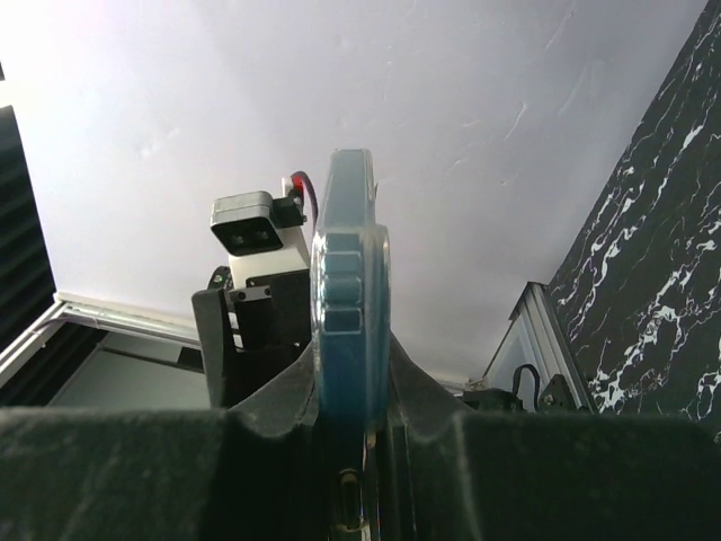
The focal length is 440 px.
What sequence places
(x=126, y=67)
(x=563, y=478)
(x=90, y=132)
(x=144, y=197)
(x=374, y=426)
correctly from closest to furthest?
(x=563, y=478) → (x=374, y=426) → (x=126, y=67) → (x=90, y=132) → (x=144, y=197)

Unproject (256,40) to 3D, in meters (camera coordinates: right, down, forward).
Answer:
(-0.150, -0.336, 0.627)

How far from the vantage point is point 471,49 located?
0.602 metres

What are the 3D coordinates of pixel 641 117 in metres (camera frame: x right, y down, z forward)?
(0.379, -0.212, 0.590)

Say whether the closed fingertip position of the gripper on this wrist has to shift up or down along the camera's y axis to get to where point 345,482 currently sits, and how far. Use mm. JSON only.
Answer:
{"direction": "down", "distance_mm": 23}

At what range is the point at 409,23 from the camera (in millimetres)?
593

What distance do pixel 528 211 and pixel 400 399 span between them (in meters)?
0.711

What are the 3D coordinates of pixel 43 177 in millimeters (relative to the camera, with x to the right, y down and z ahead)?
(-581, -178, 798)

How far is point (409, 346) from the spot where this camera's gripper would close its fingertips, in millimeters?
807

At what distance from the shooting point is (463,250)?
788 millimetres

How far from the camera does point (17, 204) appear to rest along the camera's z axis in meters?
2.705

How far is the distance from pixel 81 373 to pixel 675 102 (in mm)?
3766

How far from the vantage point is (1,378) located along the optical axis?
2.658 ft

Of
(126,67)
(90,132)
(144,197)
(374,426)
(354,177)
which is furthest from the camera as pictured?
(144,197)

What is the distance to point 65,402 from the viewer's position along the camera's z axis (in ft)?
10.043

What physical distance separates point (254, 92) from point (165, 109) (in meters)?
0.154

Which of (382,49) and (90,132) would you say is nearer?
(382,49)

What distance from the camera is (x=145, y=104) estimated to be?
0.697m

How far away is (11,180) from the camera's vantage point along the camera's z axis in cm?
262.3

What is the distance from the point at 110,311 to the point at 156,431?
1.056 metres

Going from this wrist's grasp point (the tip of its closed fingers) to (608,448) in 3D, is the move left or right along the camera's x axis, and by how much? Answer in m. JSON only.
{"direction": "right", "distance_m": 0.020}

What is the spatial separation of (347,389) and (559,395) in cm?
63.0

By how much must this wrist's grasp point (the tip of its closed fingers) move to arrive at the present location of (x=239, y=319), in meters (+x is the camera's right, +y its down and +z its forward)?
(-0.086, 0.012, 0.167)

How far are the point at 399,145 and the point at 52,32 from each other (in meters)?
0.546

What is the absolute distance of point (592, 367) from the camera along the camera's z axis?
0.571m

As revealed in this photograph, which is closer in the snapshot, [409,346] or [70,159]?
[70,159]
